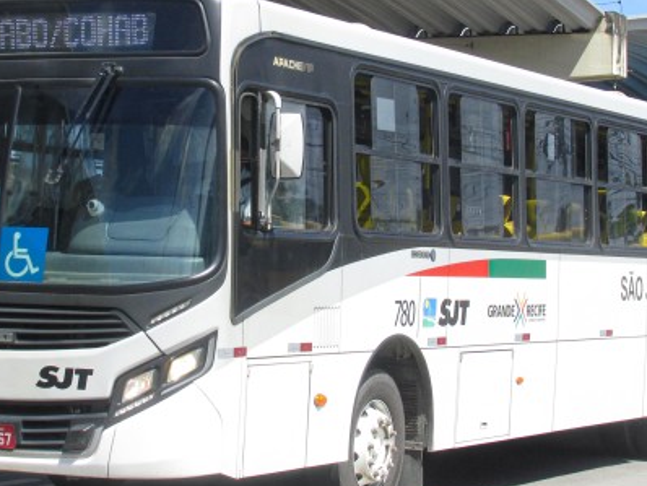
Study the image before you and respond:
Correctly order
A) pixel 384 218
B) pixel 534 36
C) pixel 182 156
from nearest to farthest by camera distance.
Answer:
pixel 182 156
pixel 384 218
pixel 534 36

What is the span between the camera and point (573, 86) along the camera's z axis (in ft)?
42.8

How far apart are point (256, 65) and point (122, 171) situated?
1054 mm

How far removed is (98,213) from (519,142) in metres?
4.49

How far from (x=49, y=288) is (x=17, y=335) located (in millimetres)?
325

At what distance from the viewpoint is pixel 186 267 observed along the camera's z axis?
27.9ft

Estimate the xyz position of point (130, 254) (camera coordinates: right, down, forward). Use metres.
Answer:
(-1.06, 0.06, 8.52)

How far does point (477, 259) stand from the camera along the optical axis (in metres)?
11.3

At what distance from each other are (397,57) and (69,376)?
3.45 metres

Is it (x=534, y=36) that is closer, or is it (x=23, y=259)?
(x=23, y=259)

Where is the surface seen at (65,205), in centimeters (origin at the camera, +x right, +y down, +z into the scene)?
(-143, -21, 860)

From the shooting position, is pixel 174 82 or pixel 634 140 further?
pixel 634 140

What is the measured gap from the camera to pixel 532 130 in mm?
12267

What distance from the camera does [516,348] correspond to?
1185 centimetres

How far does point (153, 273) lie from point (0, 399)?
1097 millimetres

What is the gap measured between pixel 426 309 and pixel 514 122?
210 cm

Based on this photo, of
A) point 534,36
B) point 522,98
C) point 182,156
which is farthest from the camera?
point 534,36

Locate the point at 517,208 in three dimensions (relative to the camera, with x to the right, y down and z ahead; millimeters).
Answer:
(1501, -264, 12032)

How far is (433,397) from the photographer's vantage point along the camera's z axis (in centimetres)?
1062

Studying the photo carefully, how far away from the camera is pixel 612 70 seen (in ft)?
94.6

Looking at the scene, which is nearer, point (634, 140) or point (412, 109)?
point (412, 109)

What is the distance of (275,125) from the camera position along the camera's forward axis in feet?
28.6

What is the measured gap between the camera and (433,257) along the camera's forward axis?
1075 centimetres
